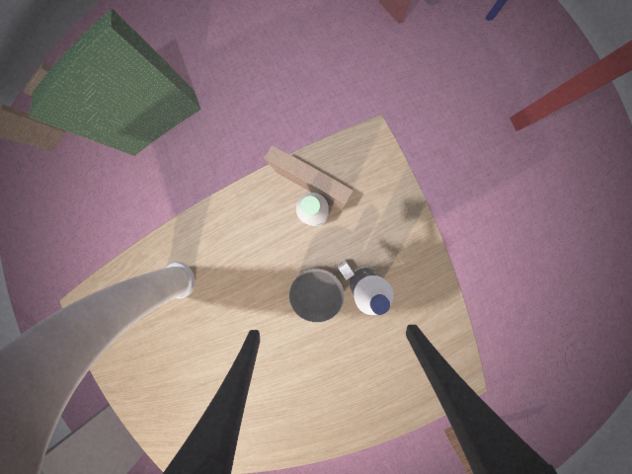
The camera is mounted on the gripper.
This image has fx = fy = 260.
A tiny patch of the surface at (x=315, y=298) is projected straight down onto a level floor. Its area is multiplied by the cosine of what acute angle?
Approx. 0°.

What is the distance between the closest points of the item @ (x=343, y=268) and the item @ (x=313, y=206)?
Approx. 0.09 m.

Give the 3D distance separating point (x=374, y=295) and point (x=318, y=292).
Approx. 0.20 m.

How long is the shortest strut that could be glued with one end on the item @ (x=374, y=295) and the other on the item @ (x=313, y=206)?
Approx. 0.12 m.

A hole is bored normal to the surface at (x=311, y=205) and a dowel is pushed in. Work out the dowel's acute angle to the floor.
Approx. 90°.

